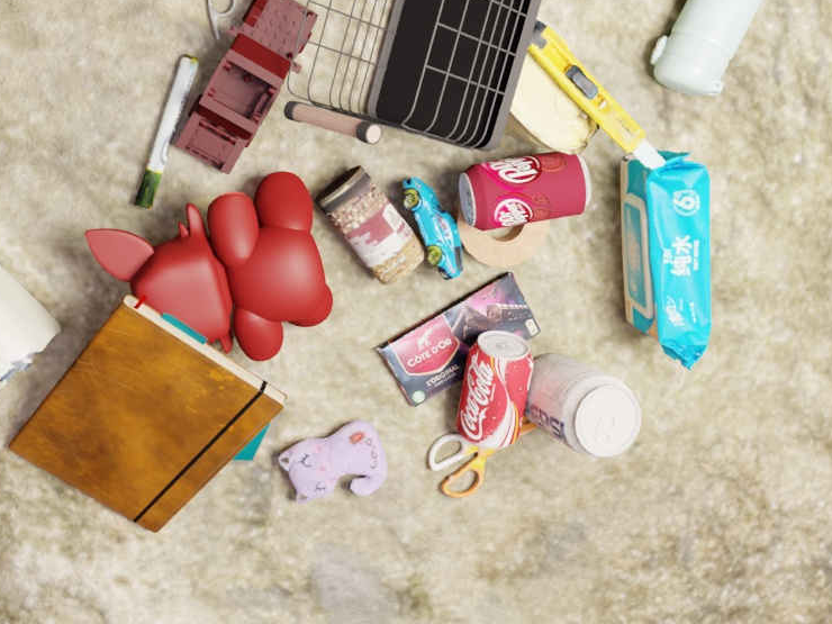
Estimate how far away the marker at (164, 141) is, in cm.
94.3
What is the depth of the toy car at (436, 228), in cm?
98.3
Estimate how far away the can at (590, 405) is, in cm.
100.1
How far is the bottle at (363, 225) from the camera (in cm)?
97.6
